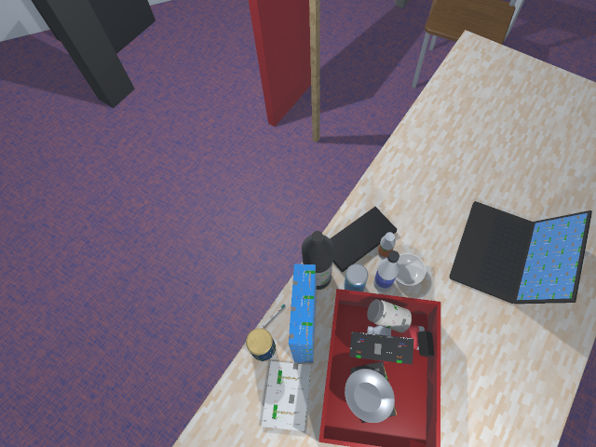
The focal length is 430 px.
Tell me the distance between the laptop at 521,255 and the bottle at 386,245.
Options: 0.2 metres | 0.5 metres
0.5 metres

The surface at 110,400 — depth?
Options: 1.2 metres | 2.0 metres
2.0 metres

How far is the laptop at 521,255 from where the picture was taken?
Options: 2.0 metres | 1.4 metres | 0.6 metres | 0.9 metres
1.4 metres

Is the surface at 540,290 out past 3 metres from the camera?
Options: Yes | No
No

